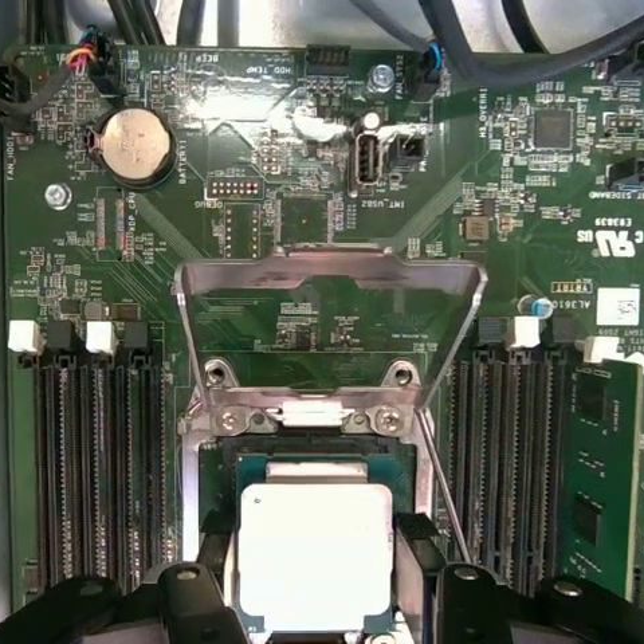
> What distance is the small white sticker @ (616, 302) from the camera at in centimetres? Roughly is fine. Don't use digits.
Sixteen centimetres.
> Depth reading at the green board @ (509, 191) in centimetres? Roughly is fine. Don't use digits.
Sixteen centimetres.
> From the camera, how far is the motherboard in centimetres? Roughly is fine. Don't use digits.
Sixteen centimetres.
